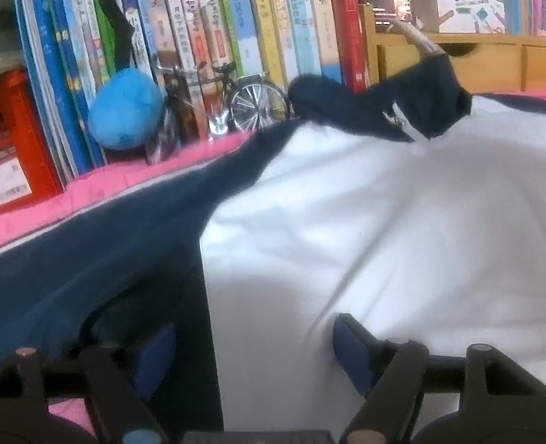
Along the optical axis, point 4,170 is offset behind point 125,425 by 10.1 inches.
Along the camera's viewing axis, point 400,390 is 2.8 inches out.
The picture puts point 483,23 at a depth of 15.2 inches.
